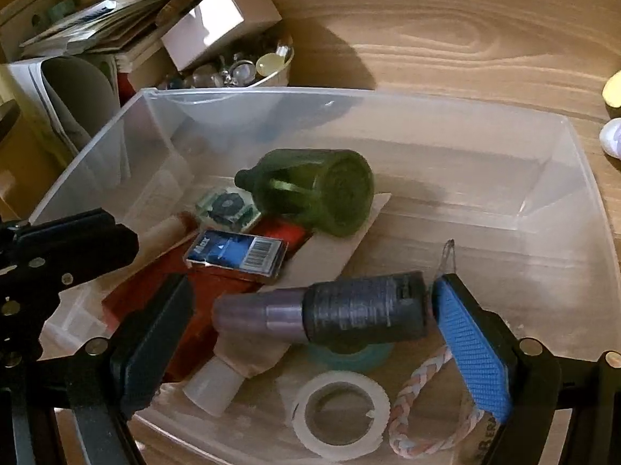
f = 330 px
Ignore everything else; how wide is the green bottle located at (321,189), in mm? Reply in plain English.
The physical width of the green bottle located at (321,189) comes out to 39 mm.
